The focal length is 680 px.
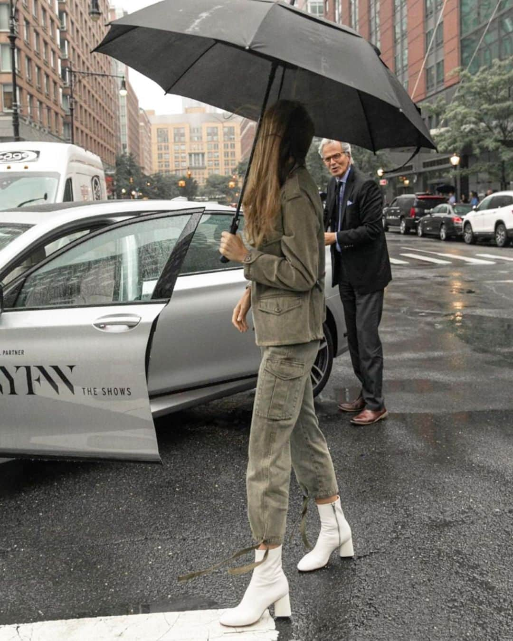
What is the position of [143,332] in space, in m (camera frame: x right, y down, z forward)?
(-0.54, 0.06, 3.28)

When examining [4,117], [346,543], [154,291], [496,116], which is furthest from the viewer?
[4,117]

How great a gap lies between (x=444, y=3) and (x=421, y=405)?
44.1 m

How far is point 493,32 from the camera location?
37.8 metres

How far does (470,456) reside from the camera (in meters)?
4.26

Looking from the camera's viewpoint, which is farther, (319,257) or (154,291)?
(154,291)

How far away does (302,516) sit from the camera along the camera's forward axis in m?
2.92

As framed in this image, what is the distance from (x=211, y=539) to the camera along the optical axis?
3201mm

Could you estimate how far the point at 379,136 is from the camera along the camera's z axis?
125 inches

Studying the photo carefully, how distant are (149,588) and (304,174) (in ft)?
5.81

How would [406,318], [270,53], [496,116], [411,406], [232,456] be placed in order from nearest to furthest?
1. [270,53]
2. [232,456]
3. [411,406]
4. [406,318]
5. [496,116]

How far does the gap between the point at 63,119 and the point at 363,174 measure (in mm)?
62754

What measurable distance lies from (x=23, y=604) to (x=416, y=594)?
155cm

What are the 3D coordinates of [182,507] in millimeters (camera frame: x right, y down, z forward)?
(-387, 975, 3559)

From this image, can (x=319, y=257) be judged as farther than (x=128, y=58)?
No

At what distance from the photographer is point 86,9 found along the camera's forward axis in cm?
7794

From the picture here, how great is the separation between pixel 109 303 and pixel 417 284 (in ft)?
35.5

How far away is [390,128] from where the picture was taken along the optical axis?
121 inches

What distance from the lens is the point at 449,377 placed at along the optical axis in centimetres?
633

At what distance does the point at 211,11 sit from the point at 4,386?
6.45 ft

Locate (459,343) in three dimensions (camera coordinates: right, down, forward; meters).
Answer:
(2.35, 0.26, 7.90)

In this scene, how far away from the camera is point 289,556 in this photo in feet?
10.00

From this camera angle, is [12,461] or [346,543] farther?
[12,461]
